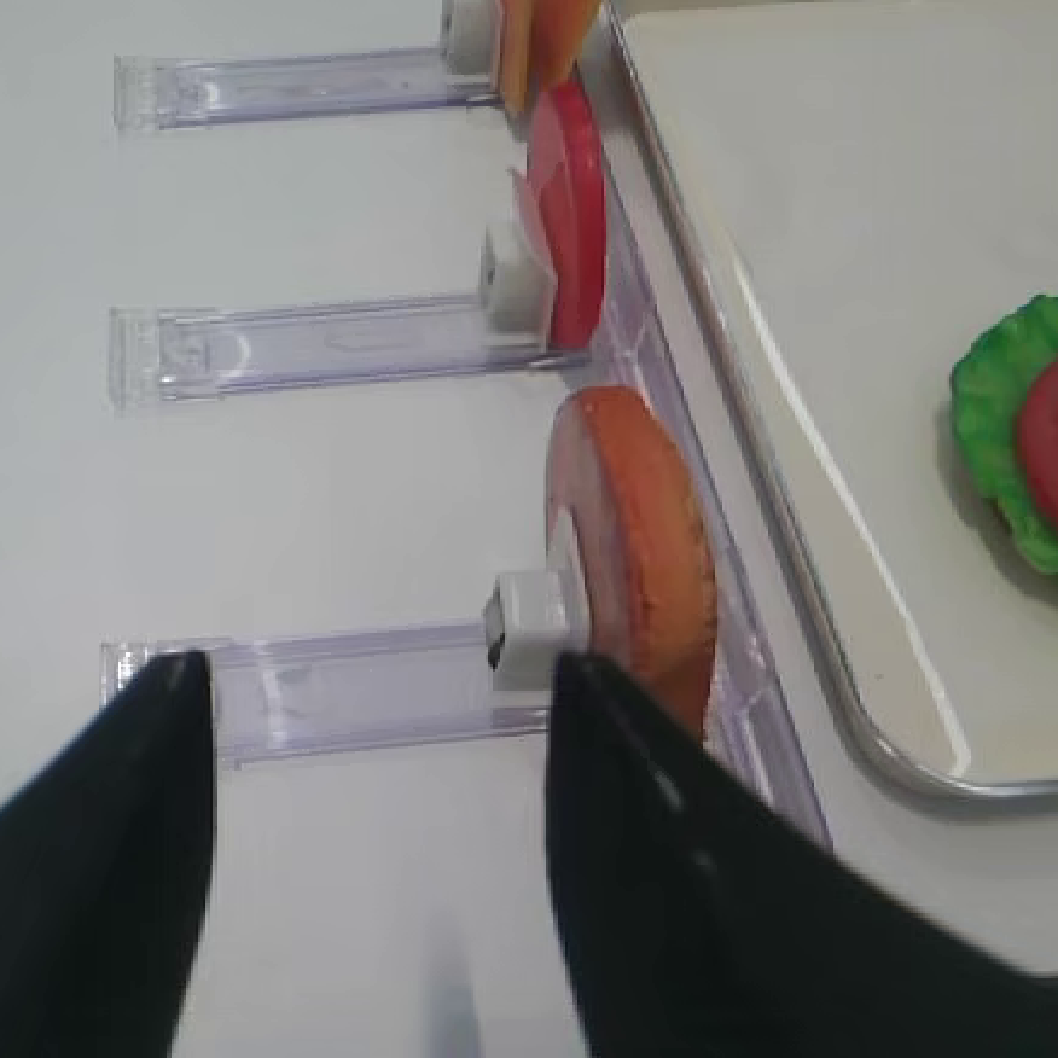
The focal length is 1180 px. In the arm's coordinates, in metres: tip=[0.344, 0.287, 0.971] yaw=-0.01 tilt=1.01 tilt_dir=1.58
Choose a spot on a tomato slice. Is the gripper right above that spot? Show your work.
Tomato slice: pixel (568, 216)
Where the gripper would land: (409, 1040)
Offset right in the picture ≈ 0.054 m
Offset up in the picture ≈ 0.206 m
Picture right, in the arm's axes = (cos(yaw), sin(yaw)) = (cos(-0.01), sin(-0.01)) = (1.000, -0.010)
Picture up, in the arm's axes = (-sin(yaw), cos(yaw)) = (0.010, 1.000)
Move = offset right × picture right + offset up × picture up = 0.054 × (1.000, -0.010) + 0.206 × (0.010, 1.000) = (0.056, 0.205) m
New position = tip + move = (0.344, 0.287) + (0.056, 0.205) = (0.400, 0.492) m
Length of the move = √(0.056² + 0.205²) = 0.213 m
Lined up (within 0.02 m)? 0.213 ≥ 0.02, so no
